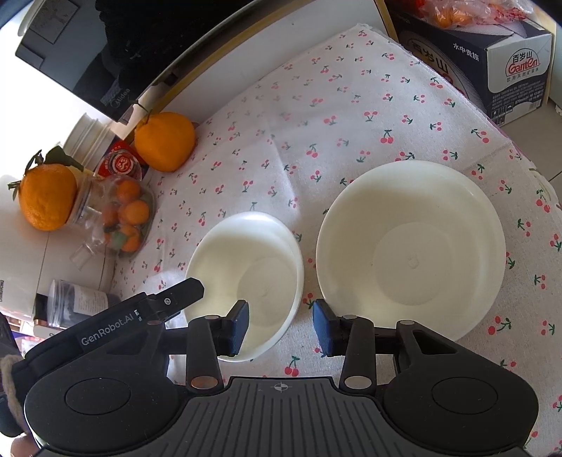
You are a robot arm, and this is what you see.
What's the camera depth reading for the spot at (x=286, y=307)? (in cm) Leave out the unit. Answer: 20.4
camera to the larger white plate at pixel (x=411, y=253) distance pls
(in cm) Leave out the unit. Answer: 16.5
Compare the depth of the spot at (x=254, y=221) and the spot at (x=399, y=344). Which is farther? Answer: spot at (x=254, y=221)
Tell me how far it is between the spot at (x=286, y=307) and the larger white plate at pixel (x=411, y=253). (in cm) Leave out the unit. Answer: 10.3
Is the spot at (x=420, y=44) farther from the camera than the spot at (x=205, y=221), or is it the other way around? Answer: spot at (x=420, y=44)
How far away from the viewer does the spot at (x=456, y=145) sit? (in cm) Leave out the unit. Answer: 16.8
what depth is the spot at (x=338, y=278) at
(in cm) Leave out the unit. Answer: 16.1
